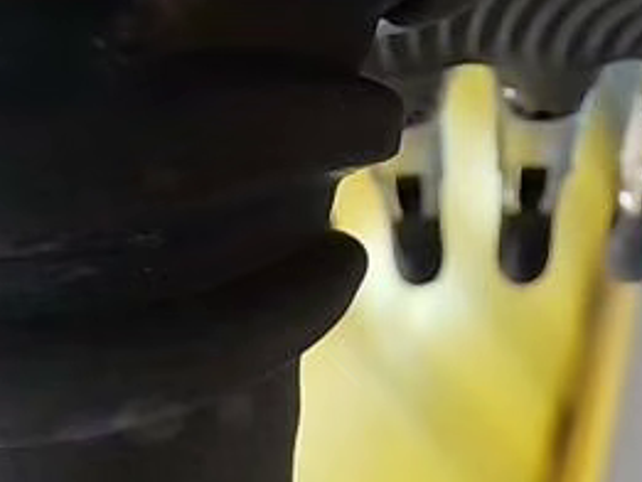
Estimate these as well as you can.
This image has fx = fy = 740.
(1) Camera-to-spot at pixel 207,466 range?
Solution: Roughly 6.4 cm from the viewpoint.
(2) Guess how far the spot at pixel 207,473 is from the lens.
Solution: Roughly 6.5 cm.
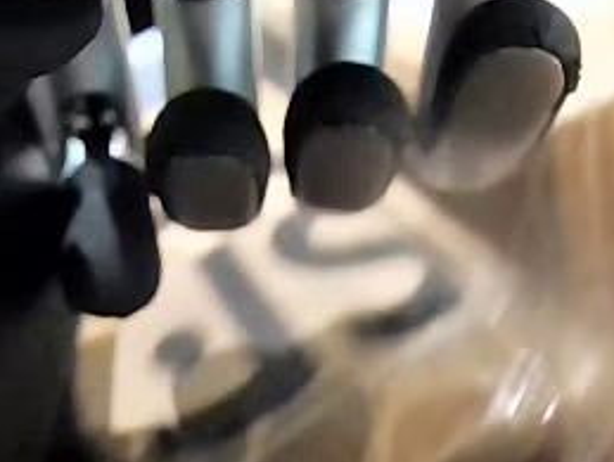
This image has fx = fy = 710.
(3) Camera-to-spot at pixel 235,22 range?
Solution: Roughly 9.8 cm from the viewpoint.
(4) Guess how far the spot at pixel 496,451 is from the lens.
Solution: Roughly 11.8 cm.
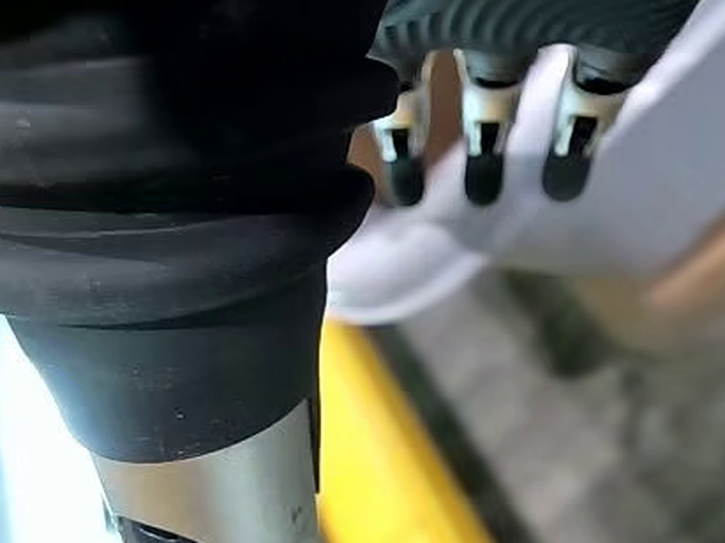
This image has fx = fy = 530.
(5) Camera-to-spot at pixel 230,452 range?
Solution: Roughly 7.9 cm from the viewpoint.
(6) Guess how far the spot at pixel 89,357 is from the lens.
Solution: Roughly 6.7 cm.
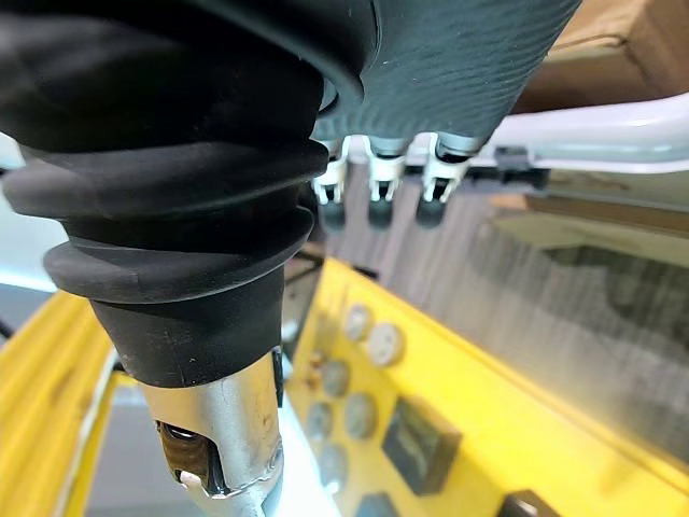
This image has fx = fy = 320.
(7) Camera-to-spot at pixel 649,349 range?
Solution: Roughly 46.4 cm from the viewpoint.
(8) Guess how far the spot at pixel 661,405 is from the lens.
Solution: Roughly 44.2 cm.
